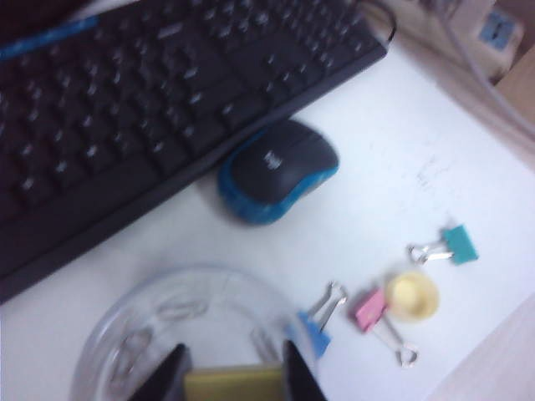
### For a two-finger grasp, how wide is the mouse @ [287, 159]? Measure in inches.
Looks like 2.1 in.

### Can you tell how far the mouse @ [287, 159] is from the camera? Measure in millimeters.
Maybe 246 mm.

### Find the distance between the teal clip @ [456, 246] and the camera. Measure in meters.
Maybe 0.278 m.

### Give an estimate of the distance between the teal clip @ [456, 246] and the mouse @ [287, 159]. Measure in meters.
Just about 0.142 m.

